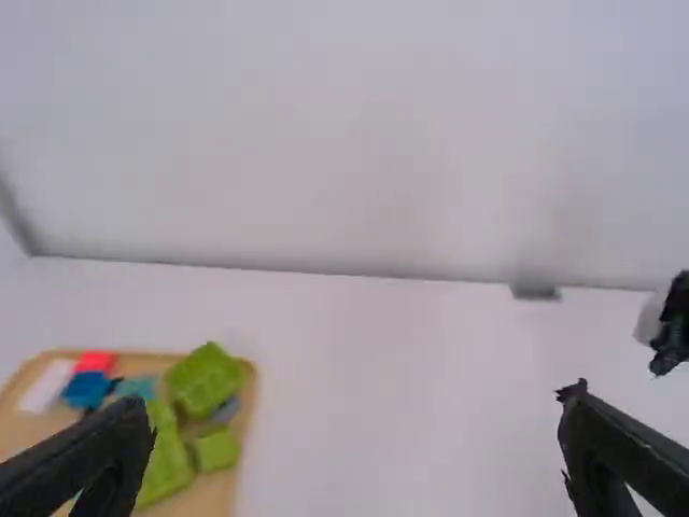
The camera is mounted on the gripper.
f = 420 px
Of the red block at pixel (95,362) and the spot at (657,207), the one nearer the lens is the red block at pixel (95,362).
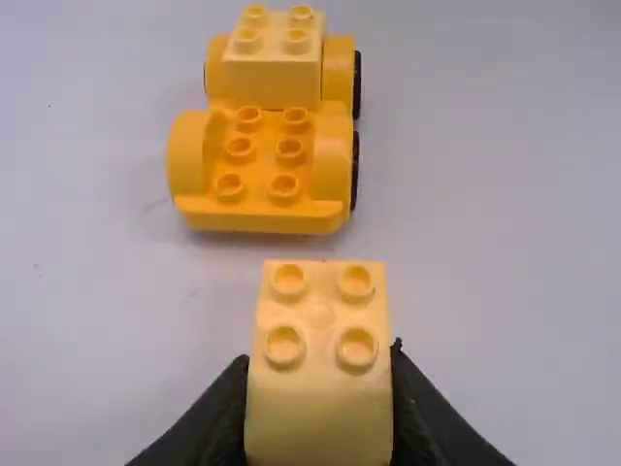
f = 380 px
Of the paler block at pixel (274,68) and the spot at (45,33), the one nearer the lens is the paler block at pixel (274,68).
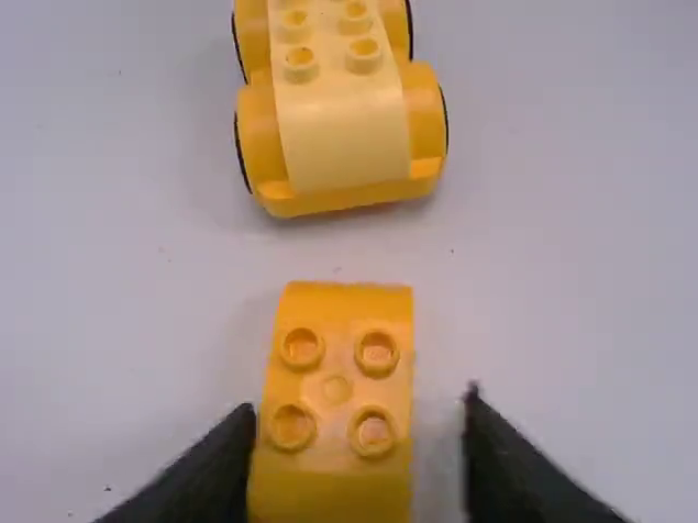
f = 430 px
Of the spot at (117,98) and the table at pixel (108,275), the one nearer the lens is the table at pixel (108,275).
